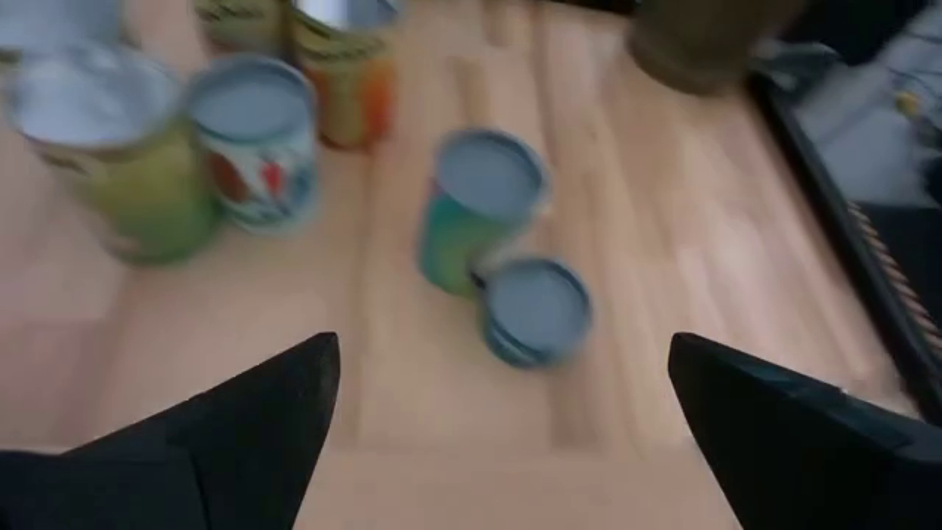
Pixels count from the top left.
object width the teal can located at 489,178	5.6 cm
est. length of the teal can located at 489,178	10.3 cm
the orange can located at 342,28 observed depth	27.6 cm
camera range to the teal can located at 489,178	26.8 cm
